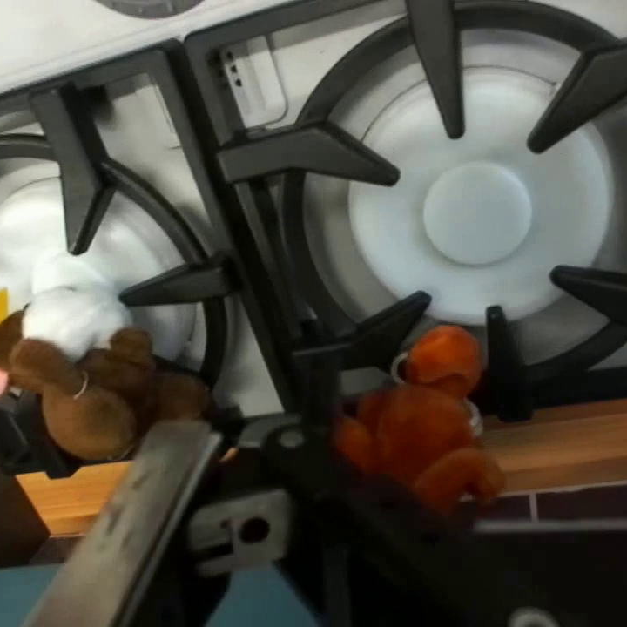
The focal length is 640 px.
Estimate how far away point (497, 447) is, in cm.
24.4
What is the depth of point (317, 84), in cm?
17.4
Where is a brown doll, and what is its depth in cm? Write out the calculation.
Pixel: (108, 394)
Opposite edges: (55, 442), (119, 330)
Size in the image = √((119 - 55)² + (442 - 330)²) = 129 px
Physical size ≈ 3.6 cm
Distance from the camera = focal length · physical size / size in the image = 640 · 3.6 / 129 = 17.9 cm
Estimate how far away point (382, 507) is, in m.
0.093
